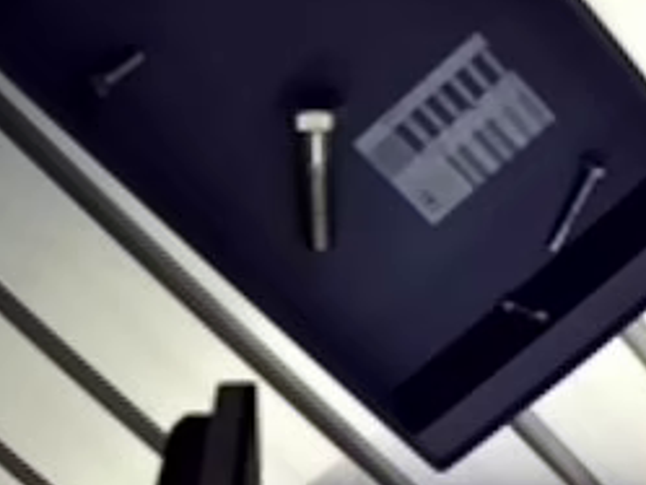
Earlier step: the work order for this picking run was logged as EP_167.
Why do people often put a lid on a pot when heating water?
A lid traps heat and steam, so the water boils sooner.
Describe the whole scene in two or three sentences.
A dark bin holds a few scattered metal fasteners and a pale rectangular patch with rows of dark bars. The bin sits over a light surface crossed by diagonal bars. Part of a black gripper shows at the bottom edge.
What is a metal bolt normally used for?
A bolt is normally used to fasten parts together, often with a nut or a threaded hole.
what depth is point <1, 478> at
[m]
0.352 metres
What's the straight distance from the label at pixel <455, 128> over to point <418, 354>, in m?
0.075 metres
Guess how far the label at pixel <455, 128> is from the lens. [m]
0.294 metres
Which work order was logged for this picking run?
The work order was EP_167.
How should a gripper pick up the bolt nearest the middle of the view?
Grip it gently across the shaft.
